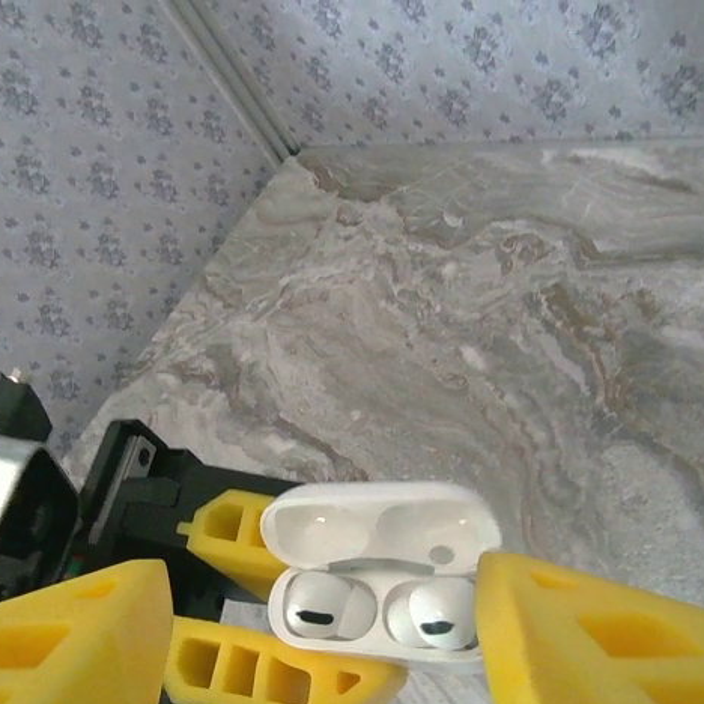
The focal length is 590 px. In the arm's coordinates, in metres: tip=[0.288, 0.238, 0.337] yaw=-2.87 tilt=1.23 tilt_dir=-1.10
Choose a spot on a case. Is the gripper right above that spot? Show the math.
Case: pixel (370, 620)
Where the gripper would land: (445, 667)
Gap right in the picture ~ -0.015 m
Gap up in the picture ~ 0.013 m
Picture right, in the arm's axes = (cos(yaw), sin(yaw)) = (cos(-2.87), sin(-2.87)) = (-0.963, -0.268)
Picture up, in the arm's axes = (-sin(yaw), cos(yaw)) = (0.268, -0.963)
Move = gap right * picture right + gap up * picture up = -0.015 * (-0.963, -0.268) + 0.013 * (0.268, -0.963) = (0.018, -0.008) m
New position = tip + move = (0.288, 0.238) + (0.018, -0.008) = (0.306, 0.230) m
Distance to move = sqrt(0.018**2 + (-0.008)**2) = 0.01970 m
Lined up (within 0.02 m)? 0.01970 < 0.02, so yes
